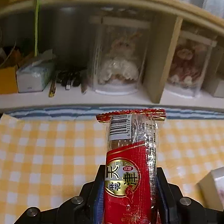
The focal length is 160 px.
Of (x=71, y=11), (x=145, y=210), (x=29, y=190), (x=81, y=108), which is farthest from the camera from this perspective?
(x=71, y=11)

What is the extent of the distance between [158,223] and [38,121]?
275mm

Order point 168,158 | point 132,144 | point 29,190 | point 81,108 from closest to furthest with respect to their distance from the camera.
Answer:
point 132,144 < point 29,190 < point 168,158 < point 81,108

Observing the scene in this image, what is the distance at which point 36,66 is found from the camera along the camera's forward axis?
414 millimetres

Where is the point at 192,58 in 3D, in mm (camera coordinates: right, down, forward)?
(223, -160, 393)

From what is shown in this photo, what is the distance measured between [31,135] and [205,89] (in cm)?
56.1

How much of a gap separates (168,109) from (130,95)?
0.100m

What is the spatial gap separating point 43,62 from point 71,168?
1.220 ft

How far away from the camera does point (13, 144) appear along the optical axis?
0.233 m

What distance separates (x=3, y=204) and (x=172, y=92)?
465 millimetres

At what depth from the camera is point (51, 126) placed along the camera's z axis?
278 mm

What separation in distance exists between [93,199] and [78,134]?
0.205 m

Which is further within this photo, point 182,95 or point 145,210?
point 182,95

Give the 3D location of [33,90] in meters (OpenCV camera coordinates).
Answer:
(-0.209, -0.061, 0.383)

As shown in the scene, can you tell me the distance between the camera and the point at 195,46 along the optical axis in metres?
0.375

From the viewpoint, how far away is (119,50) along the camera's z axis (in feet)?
1.167

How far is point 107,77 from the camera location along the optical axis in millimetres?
374

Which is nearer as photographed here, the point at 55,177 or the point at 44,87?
the point at 55,177

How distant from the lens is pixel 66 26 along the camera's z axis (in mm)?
460

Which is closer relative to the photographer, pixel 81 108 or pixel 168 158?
pixel 168 158

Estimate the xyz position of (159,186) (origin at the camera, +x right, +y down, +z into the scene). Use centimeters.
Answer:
(2.8, 4.4, 8.5)

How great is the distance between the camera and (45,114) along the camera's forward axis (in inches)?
11.97

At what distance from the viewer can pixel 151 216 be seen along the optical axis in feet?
0.247
